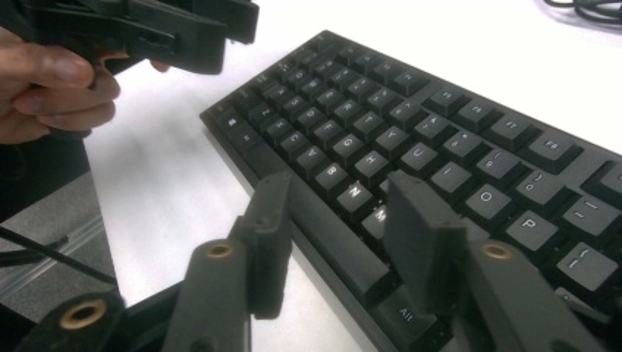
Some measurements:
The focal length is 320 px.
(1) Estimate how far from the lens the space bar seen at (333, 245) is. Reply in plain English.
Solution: Approximately 14.3 cm.
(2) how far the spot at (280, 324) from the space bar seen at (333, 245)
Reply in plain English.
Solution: They're about 4.4 cm apart.
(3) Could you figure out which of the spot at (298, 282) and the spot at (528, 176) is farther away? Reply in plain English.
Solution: the spot at (298, 282)
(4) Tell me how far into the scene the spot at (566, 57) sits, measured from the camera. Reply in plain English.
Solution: Depth: 20.1 cm.
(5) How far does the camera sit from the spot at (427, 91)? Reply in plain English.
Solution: The spot at (427, 91) sits about 18.6 cm away.
